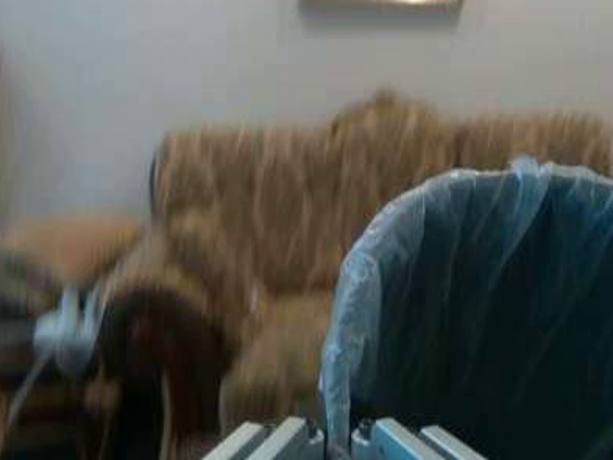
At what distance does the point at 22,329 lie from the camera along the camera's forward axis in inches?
61.60

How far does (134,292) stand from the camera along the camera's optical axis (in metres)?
1.39

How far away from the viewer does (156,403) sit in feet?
4.78

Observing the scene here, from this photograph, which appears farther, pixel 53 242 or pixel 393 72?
pixel 393 72

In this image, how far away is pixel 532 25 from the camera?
2.46 metres

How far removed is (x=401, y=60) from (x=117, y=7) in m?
1.26

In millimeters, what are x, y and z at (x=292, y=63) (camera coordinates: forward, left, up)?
(2277, 63, 562)

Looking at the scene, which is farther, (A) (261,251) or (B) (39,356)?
(A) (261,251)

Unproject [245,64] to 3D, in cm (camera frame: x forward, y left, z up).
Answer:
(223.9, 26.8, 54.7)

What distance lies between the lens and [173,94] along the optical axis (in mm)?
2194

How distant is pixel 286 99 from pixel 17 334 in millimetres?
1286

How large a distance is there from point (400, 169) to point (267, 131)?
56.0cm

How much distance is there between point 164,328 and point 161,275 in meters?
0.12

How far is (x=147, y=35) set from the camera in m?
2.15

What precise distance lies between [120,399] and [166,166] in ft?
2.45

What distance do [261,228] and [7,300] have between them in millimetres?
917

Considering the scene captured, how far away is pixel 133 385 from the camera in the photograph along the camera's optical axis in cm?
143.0

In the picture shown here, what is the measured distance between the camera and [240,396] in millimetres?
1426

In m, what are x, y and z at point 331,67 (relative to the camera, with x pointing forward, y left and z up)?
(2.311, -0.113, 0.555)

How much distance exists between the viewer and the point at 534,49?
247.7 cm

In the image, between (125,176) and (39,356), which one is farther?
(125,176)
